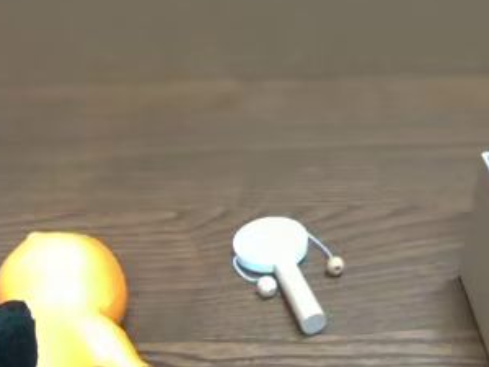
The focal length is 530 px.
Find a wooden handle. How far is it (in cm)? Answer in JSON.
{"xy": [300, 296], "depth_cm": 30.4}
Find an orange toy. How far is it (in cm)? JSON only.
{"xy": [61, 273], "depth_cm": 26.3}
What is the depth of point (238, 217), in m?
0.393
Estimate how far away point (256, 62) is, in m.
0.608
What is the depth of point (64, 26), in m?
0.582
